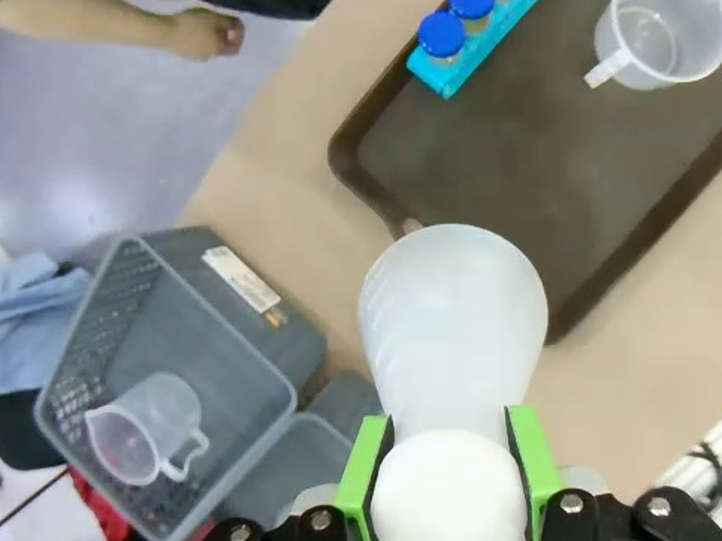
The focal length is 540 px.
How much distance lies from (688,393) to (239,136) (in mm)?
546

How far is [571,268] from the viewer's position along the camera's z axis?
1.610 feet

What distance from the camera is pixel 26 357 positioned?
1358mm

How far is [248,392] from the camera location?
24.01 inches

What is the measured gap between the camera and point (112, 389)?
2.197 ft

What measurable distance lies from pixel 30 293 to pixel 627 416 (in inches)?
59.87

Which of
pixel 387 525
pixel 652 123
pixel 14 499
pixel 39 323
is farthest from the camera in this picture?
pixel 14 499

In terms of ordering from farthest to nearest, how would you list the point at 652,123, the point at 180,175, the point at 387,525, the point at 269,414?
the point at 180,175 → the point at 269,414 → the point at 652,123 → the point at 387,525

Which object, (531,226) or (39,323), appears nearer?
(531,226)

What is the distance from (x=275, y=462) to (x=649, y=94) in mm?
573

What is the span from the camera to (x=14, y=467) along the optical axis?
1.550m

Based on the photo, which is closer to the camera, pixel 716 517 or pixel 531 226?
pixel 531 226

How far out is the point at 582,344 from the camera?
0.508 m

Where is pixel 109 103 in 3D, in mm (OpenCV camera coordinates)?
(-834, -552, 1611)

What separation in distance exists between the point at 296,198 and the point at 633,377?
0.392 metres

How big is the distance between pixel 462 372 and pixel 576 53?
0.410 meters

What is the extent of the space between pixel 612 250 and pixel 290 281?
1.075ft

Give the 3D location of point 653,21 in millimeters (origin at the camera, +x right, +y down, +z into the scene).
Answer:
(268, -238, 419)

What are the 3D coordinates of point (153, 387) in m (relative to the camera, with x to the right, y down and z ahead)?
(-0.241, 0.132, 0.586)

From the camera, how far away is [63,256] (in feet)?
5.872

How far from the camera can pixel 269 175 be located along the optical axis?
552 millimetres

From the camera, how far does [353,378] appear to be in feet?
1.833

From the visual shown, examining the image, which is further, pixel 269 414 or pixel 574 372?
pixel 269 414
